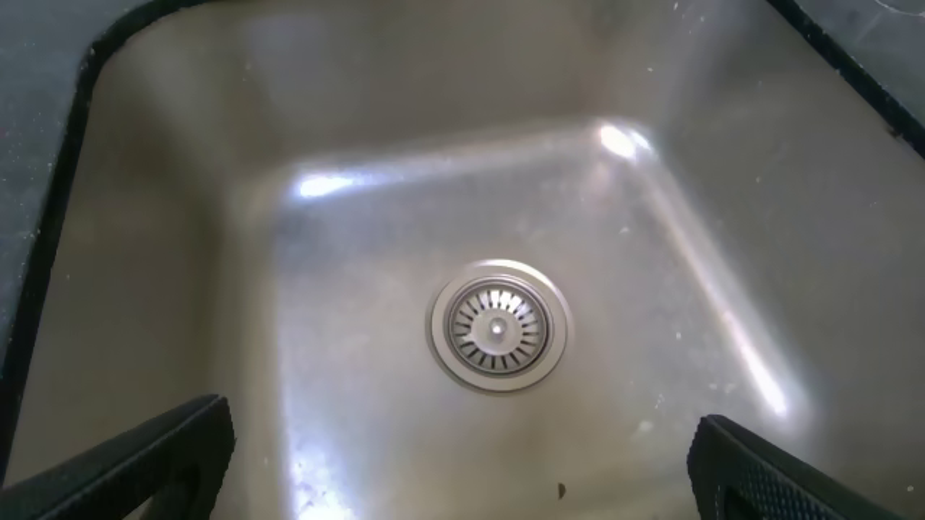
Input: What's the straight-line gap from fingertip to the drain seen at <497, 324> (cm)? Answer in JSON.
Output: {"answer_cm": 30.7}
